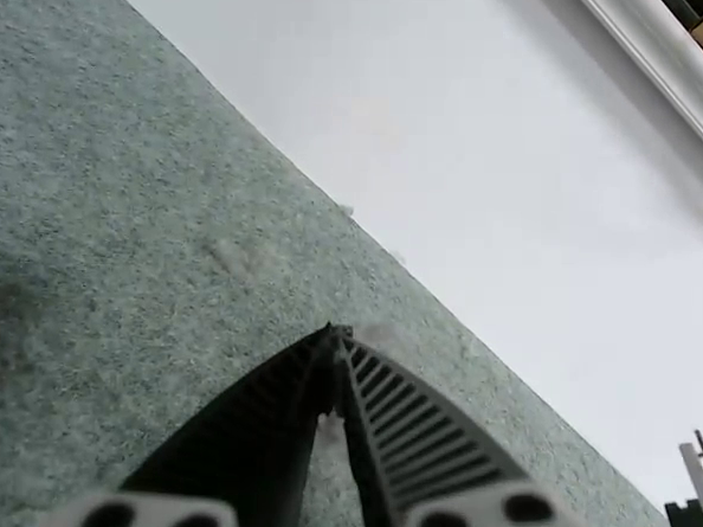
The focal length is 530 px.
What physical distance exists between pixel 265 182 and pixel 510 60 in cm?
19.6

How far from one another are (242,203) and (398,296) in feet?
0.486

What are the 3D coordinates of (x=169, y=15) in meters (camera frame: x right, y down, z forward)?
(-0.143, -0.194, 0.422)

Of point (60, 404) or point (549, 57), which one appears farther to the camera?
point (549, 57)

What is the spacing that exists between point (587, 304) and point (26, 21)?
0.451 m

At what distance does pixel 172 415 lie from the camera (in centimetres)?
22.1

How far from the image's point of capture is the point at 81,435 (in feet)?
0.627

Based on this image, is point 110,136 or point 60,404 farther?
point 110,136

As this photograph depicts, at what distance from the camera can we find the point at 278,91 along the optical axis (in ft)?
1.409

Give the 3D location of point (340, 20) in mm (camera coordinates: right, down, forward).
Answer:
(-8, -178, 395)

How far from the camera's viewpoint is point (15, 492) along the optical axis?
16.6cm

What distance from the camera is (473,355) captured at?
0.457 meters

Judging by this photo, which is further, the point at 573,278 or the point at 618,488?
the point at 618,488

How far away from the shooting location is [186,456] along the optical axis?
8.9 cm

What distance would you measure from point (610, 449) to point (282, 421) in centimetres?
50.6

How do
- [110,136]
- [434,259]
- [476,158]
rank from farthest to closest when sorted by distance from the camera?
[434,259]
[476,158]
[110,136]

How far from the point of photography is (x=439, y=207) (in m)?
0.442

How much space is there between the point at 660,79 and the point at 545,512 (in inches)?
13.89

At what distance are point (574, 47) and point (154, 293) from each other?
316 millimetres

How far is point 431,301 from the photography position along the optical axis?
0.466 metres

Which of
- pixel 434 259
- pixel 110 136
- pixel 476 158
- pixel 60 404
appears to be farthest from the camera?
pixel 434 259

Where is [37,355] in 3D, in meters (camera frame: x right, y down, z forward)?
(-0.117, 0.034, 0.199)

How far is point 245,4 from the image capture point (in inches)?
15.97
